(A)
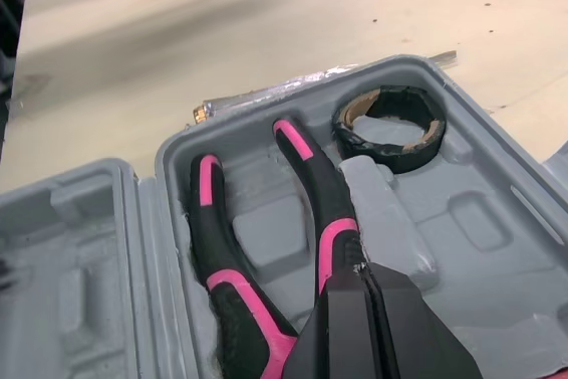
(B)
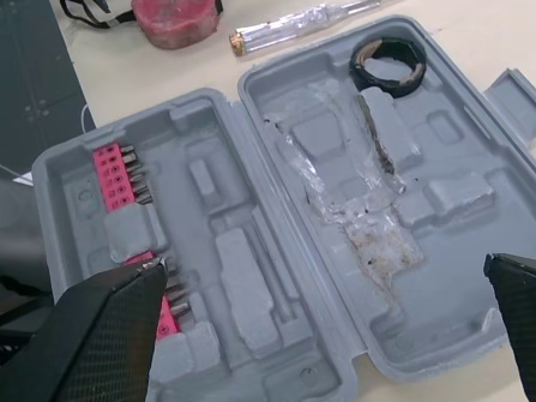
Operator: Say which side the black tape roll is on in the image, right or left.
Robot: right
